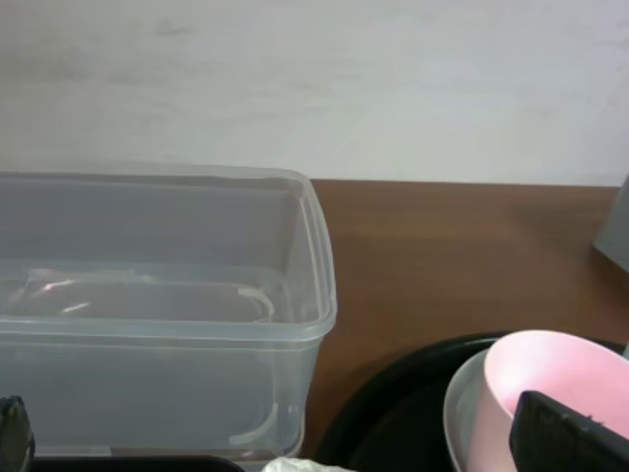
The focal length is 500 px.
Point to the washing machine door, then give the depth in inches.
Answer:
I can't see the washing machine door here.
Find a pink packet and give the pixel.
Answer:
There isn't a pink packet in this view.
